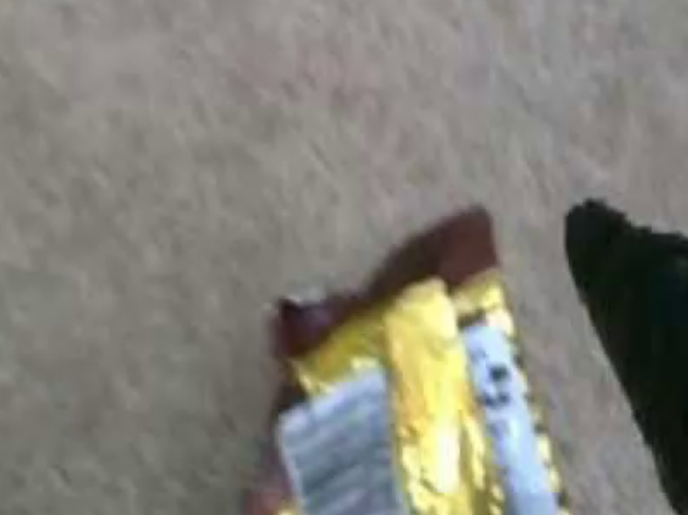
distance camera to the spot at (573, 476) ... 0.205 m
depth order the spot at (452, 61) vs the spot at (213, 367) - farther ... The spot at (452, 61)
closer to viewer the spot at (592, 146) vs the spot at (33, 92) ... The spot at (33, 92)
depth excess of the spot at (541, 76) over the spot at (163, 500) ... 0.101 m
